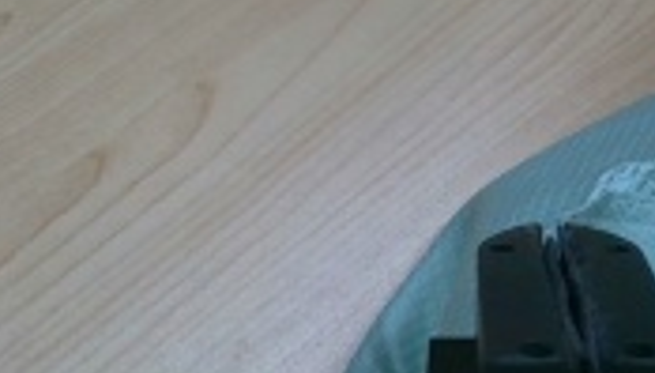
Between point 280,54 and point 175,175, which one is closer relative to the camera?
point 175,175

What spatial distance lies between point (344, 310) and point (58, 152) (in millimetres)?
84

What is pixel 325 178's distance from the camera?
0.210 metres

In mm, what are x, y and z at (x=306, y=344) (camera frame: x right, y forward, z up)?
(-4, 183, -35)

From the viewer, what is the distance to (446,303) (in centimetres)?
18.1

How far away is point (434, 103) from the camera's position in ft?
0.735

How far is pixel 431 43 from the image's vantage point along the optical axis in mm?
238

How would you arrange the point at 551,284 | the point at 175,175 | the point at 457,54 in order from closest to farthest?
the point at 551,284
the point at 175,175
the point at 457,54

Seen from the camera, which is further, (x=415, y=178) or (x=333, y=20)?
(x=333, y=20)

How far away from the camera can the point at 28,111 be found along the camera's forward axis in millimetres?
227

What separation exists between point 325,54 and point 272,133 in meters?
0.032

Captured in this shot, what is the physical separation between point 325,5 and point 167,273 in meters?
0.097

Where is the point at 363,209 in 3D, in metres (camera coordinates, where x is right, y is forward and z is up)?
(0.009, 0.205, -0.006)

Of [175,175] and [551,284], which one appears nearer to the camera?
[551,284]

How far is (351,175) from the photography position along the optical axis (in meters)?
0.211

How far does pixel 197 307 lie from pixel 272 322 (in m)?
0.017

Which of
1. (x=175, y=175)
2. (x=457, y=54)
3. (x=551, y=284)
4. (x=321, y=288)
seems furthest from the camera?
(x=457, y=54)

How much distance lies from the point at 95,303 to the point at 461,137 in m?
0.098

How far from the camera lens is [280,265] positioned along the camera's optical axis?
7.72 inches

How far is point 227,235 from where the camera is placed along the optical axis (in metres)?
0.202

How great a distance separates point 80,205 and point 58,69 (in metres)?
0.046

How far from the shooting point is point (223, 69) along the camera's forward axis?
234 mm

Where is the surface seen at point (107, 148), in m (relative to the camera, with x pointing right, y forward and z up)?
(-0.054, 0.219, 0.009)
